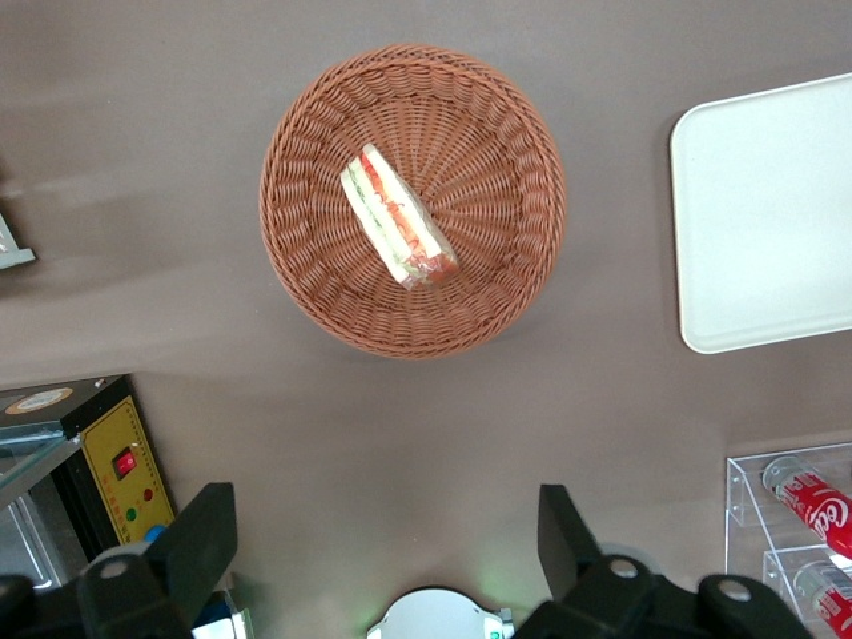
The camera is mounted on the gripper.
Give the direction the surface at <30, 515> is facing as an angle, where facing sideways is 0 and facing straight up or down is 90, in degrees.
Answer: 58°
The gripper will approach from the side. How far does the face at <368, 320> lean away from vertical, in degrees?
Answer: 33°
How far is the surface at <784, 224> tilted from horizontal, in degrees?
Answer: 0°
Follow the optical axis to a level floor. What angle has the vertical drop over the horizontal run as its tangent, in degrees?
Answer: 73°
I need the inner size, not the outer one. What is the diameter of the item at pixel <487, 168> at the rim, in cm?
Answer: 27.3 centimetres
